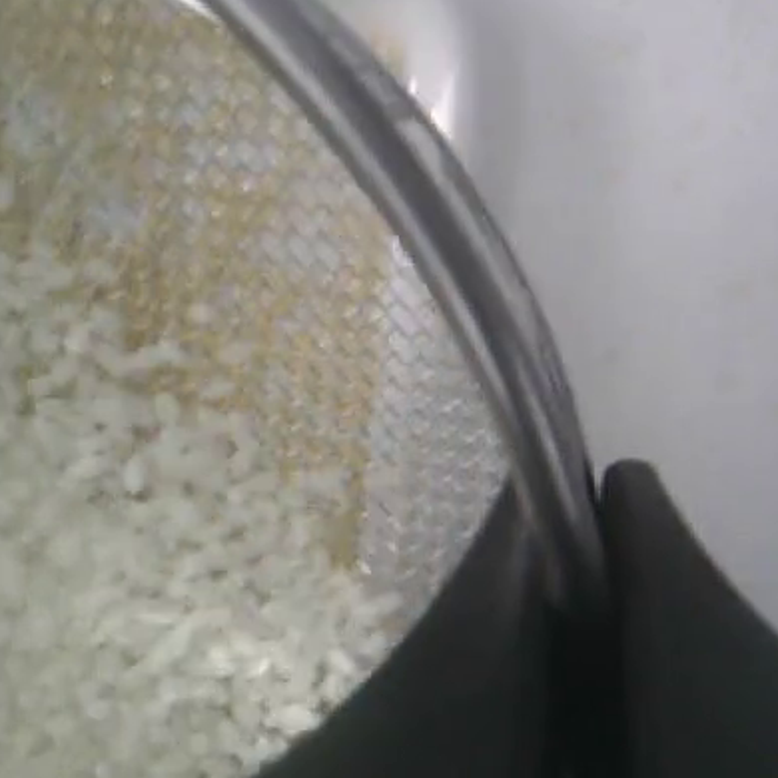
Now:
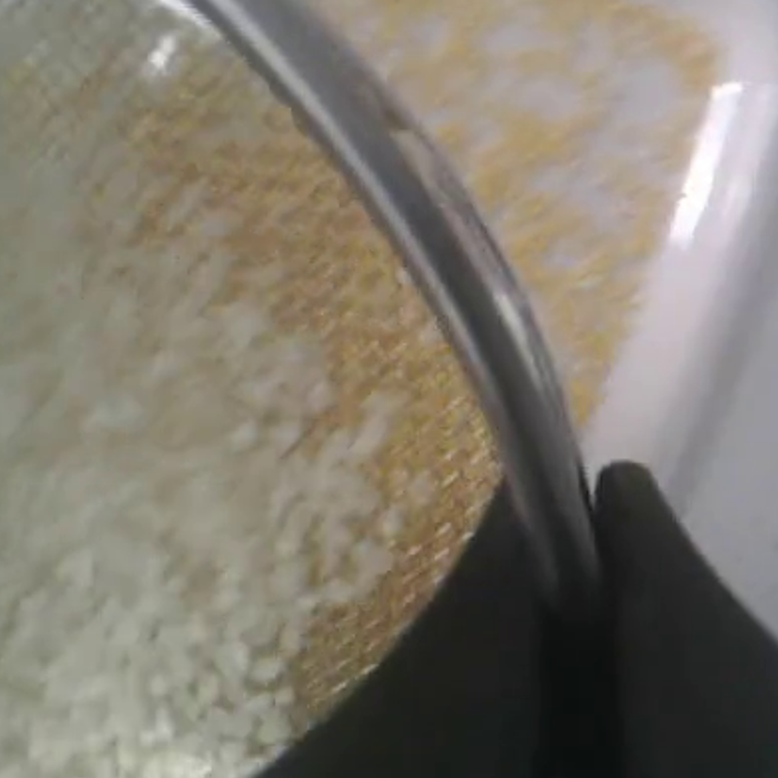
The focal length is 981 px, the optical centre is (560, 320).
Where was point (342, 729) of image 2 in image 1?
on the gripper
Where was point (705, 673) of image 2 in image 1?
on the gripper
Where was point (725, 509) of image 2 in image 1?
hidden
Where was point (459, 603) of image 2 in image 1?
on the gripper
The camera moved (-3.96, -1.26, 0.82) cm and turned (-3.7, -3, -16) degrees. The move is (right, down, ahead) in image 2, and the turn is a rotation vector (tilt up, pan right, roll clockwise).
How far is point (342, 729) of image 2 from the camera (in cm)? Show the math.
Same point in image 1: it moves with the camera, so can't triangulate
Depth: about 7.1 cm
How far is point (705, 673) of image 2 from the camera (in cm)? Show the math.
Same point in image 1: it moves with the camera, so can't triangulate
Depth: about 8.1 cm
